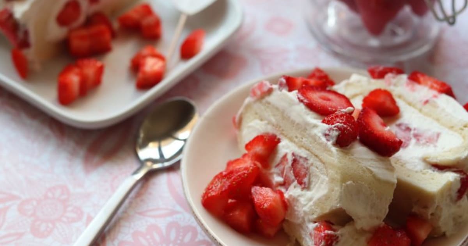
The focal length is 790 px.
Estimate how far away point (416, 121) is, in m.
0.441
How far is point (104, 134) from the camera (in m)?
0.515
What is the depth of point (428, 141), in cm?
42.9
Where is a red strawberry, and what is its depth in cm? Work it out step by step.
Position in the image: (323, 100)
Endpoints: (297, 95), (353, 107)
Size in the image = √((353 − 297)² + (107 − 95)²) = 57 px
Physical size ≈ 3.1 cm
Depth = focal length × physical size / size in the image = 790 × 3.1 / 57 = 43.0 cm
